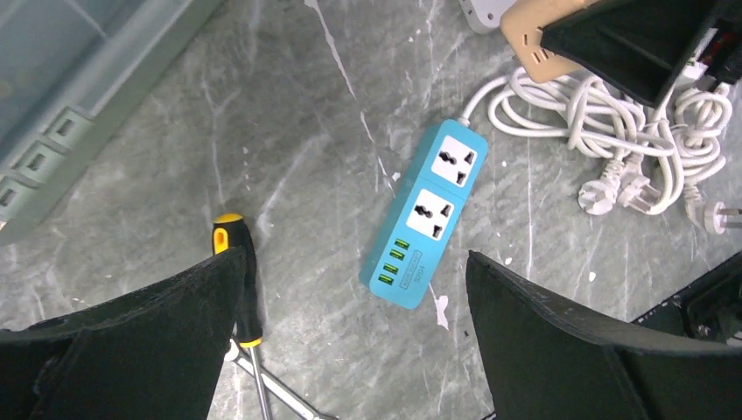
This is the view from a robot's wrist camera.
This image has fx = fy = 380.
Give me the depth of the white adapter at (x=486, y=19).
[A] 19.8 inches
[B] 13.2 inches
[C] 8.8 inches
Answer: B
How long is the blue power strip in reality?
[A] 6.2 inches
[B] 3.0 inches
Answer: A
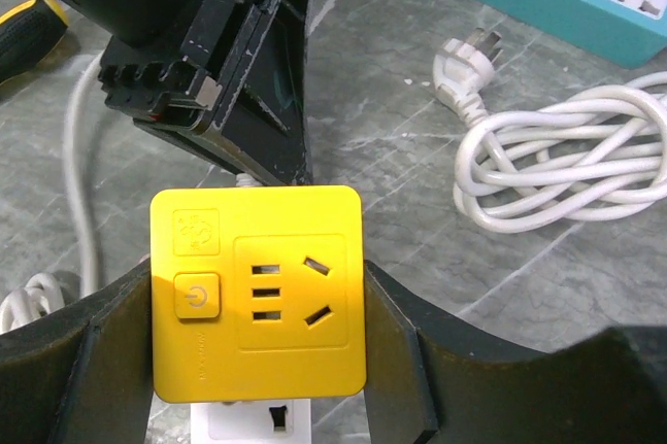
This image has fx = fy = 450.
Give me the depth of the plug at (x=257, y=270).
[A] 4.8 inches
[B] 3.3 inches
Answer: A
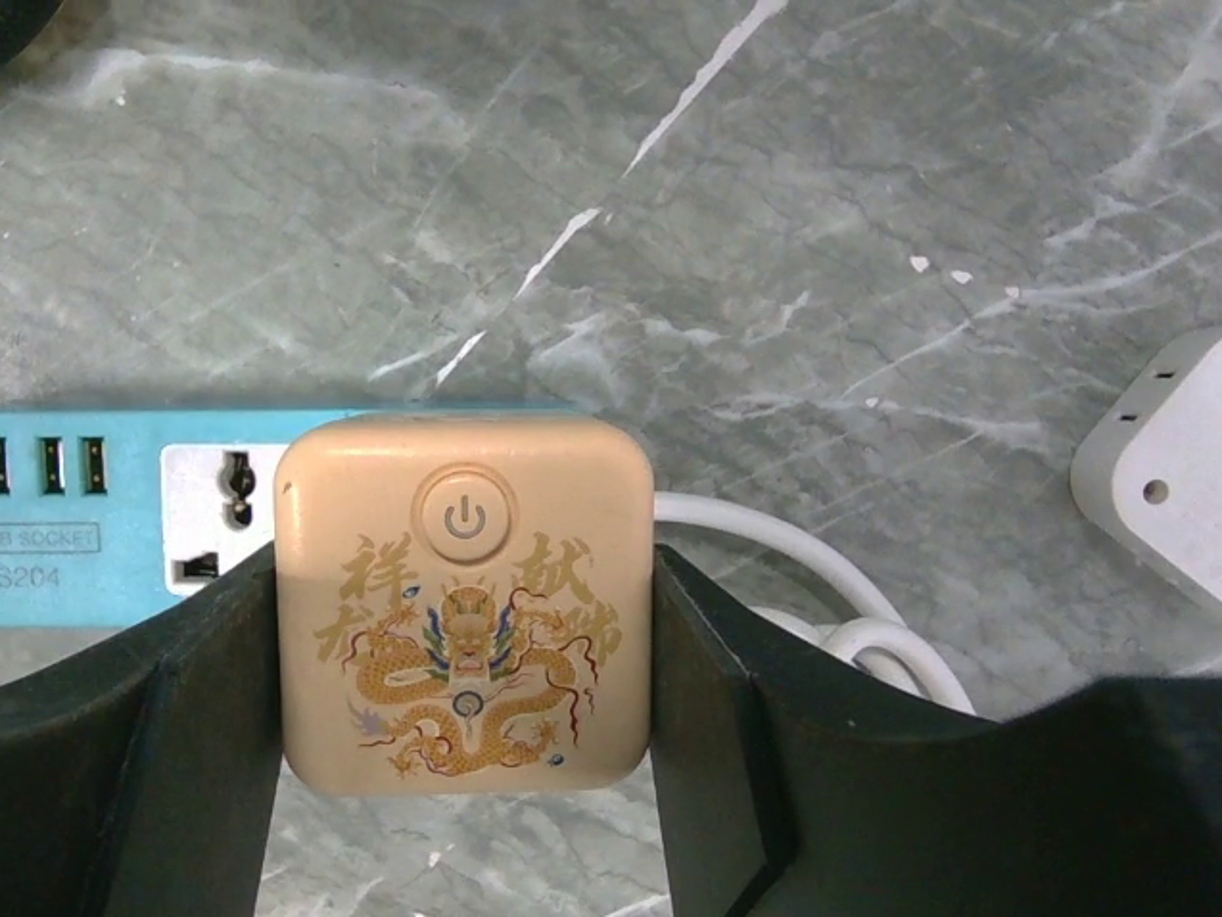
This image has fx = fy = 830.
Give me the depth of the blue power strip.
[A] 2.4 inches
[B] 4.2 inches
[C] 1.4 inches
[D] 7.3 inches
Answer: D
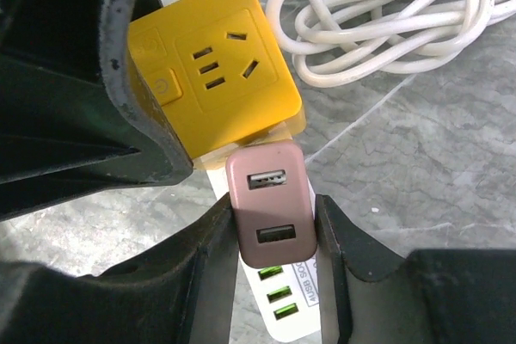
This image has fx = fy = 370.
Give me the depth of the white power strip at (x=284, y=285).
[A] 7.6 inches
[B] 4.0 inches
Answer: A
